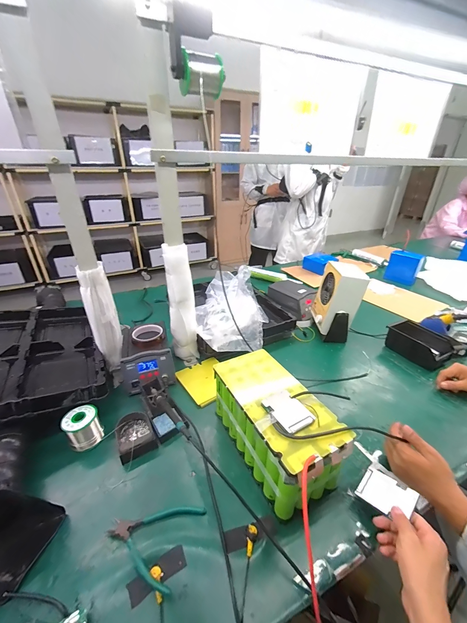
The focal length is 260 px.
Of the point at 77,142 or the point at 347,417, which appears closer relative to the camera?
the point at 347,417

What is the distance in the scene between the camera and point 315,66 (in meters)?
0.602

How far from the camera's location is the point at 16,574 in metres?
0.390

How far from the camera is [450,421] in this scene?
0.625 metres

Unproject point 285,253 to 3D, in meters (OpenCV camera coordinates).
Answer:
(0.353, -0.396, 1.769)

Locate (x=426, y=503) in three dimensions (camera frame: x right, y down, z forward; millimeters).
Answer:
(349, 348, 472)

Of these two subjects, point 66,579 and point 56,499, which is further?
point 56,499

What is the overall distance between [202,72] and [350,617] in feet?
4.226

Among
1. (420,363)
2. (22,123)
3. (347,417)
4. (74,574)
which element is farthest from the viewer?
(420,363)

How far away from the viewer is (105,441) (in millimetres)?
579

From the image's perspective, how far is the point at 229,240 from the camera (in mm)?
2564

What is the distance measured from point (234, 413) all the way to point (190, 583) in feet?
0.820

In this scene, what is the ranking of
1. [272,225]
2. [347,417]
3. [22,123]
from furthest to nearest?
[272,225]
[347,417]
[22,123]

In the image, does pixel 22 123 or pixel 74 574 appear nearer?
pixel 74 574

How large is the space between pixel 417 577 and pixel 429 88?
1.128m

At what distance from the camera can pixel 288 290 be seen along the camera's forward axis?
1.057 m

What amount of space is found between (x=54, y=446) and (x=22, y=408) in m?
0.106

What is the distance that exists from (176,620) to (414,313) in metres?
1.164

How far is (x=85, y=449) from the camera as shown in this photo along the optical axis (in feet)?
1.836

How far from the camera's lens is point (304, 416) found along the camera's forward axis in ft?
1.479

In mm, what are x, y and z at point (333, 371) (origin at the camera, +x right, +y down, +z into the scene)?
(298, 177, 775)

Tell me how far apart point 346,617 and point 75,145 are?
9.942ft

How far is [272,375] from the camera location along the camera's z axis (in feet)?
1.882
